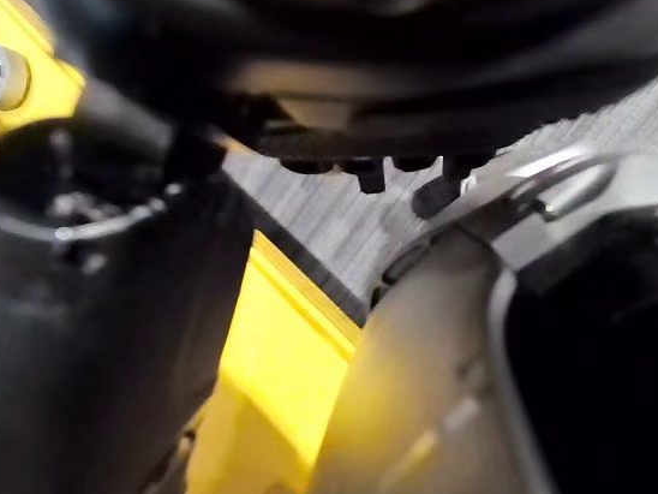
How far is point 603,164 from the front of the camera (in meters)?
0.12

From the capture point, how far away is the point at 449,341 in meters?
0.08

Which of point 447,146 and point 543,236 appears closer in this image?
point 447,146

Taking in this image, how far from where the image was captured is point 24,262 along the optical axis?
43 millimetres

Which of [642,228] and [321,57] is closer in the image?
[321,57]

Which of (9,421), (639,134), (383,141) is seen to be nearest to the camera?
(9,421)

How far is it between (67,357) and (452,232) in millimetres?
100

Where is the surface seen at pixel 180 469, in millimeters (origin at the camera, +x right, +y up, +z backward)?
(-27, -41, -70)

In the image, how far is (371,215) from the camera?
2.083ft

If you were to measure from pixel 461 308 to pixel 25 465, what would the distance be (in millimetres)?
79

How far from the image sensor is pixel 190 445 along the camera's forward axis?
73 mm

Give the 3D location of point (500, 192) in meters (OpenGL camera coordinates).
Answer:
(0.069, 0.021, -0.141)

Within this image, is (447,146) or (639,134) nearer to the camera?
(447,146)

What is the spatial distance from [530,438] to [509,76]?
0.06 m

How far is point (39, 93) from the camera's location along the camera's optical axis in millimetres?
565

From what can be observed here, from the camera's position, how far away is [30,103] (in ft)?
1.86

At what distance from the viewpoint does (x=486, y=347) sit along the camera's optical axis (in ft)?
0.24

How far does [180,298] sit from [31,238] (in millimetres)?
18

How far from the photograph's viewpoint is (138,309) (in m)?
0.05

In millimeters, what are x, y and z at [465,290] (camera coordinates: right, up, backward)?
(34, -11, -89)

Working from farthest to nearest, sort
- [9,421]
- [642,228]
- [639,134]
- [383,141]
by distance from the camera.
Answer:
[639,134]
[642,228]
[383,141]
[9,421]

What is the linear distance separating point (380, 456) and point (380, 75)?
6.8cm
